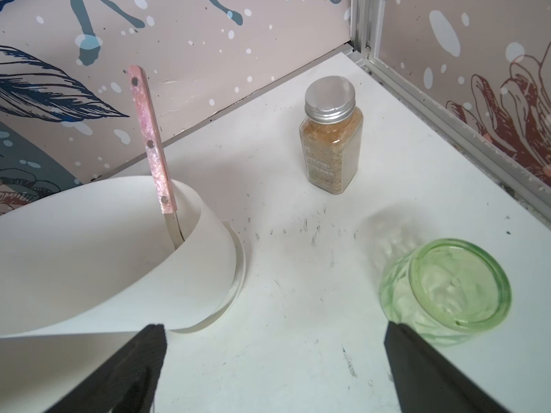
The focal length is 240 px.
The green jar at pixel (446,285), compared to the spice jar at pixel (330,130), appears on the right side in the image.
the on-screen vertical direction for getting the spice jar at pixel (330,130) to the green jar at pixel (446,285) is down
